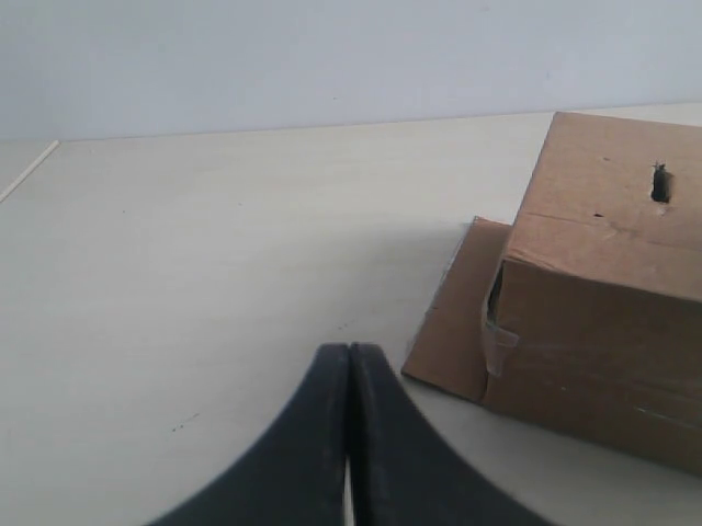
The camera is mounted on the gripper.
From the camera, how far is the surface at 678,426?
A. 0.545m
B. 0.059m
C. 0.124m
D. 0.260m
D
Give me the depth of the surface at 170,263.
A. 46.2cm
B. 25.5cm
A
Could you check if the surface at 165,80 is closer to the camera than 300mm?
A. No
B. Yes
A
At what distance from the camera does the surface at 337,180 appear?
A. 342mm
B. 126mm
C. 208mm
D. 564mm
D
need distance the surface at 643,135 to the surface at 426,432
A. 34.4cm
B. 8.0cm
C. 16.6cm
A
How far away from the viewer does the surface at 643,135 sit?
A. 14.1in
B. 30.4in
A
